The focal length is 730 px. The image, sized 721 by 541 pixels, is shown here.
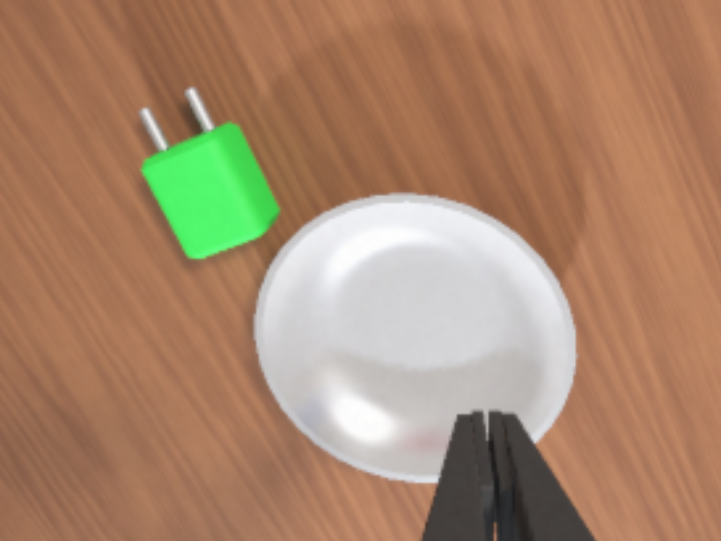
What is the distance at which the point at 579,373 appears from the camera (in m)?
0.274

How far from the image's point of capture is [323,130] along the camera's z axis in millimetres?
258

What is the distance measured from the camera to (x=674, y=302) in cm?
25.4

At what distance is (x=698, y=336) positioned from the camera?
0.257m

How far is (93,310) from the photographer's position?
1.023ft
